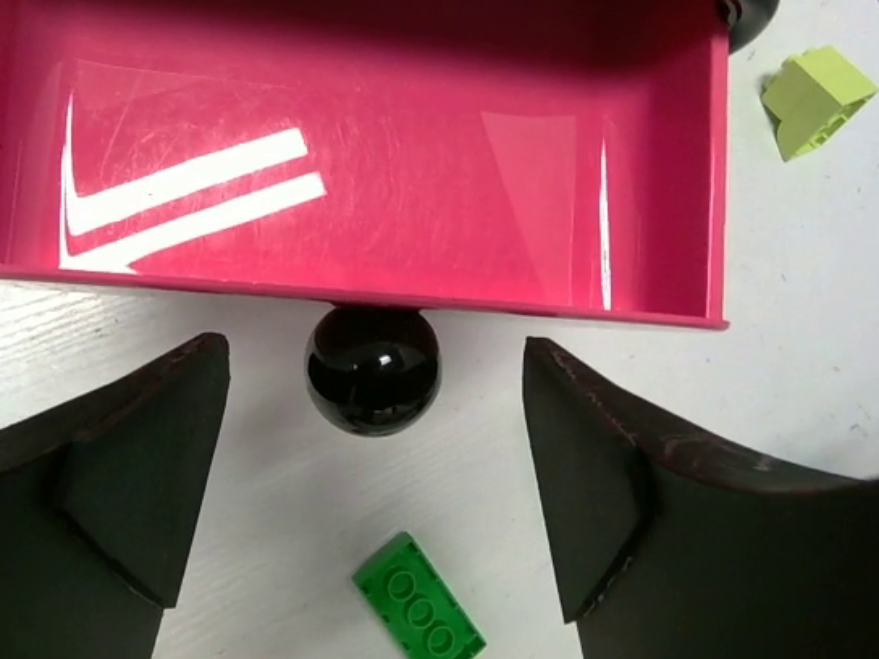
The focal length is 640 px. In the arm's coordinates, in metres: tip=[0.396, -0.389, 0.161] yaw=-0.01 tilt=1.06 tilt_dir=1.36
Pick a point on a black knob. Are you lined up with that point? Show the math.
Black knob: at (372, 367)
Spot straight below the gripper: (372, 350)
Gap right in the picture ~ -0.005 m
Gap up in the picture ~ -0.004 m
Picture right, in the arm's axes = (cos(yaw), sin(yaw)) = (cos(-0.01), sin(-0.01)) = (1.000, -0.010)
Picture up, in the arm's axes = (-sin(yaw), cos(yaw)) = (0.010, 1.000)
Move = gap right * picture right + gap up * picture up = -0.005 * (1.000, -0.010) + (-0.004) * (0.010, 1.000) = (-0.005, -0.004) m
Target = tip + move = (0.396, -0.389) + (-0.005, -0.004) = (0.391, -0.393) m
Length of the move = sqrt((-0.005)**2 + (-0.004)**2) = 0.006 m
Lined up (within 0.02 m)? 0.006 < 0.02, so yes
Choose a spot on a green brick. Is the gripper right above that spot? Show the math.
Green brick: at (419, 600)
Spot straight below the gripper: (372, 350)
Gap right in the picture ~ 0.065 m
Gap up in the picture ~ -0.107 m
Picture right, in the arm's axes = (cos(yaw), sin(yaw)) = (cos(-0.01), sin(-0.01)) = (1.000, -0.010)
Picture up, in the arm's axes = (-sin(yaw), cos(yaw)) = (0.010, 1.000)
Move = gap right * picture right + gap up * picture up = 0.065 * (1.000, -0.010) + (-0.107) * (0.010, 1.000) = (0.064, -0.108) m
Target = tip + move = (0.396, -0.389) + (0.064, -0.108) = (0.460, -0.497) m
Length of the move = sqrt(0.064**2 + (-0.108)**2) = 0.126 m
Lined up (within 0.02 m)? 0.126 >= 0.02, so no
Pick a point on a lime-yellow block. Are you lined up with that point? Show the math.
Lime-yellow block: at (815, 100)
Spot straight below the gripper: (372, 350)
Gap right in the picture ~ 0.287 m
Gap up in the picture ~ 0.144 m
Picture right, in the arm's axes = (cos(yaw), sin(yaw)) = (cos(-0.01), sin(-0.01)) = (1.000, -0.010)
Picture up, in the arm's axes = (-sin(yaw), cos(yaw)) = (0.010, 1.000)
Move = gap right * picture right + gap up * picture up = 0.287 * (1.000, -0.010) + 0.144 * (0.010, 1.000) = (0.288, 0.141) m
Target = tip + move = (0.396, -0.389) + (0.288, 0.141) = (0.684, -0.248) m
Length of the move = sqrt(0.288**2 + 0.141**2) = 0.321 m
Lined up (within 0.02 m)? 0.321 >= 0.02, so no
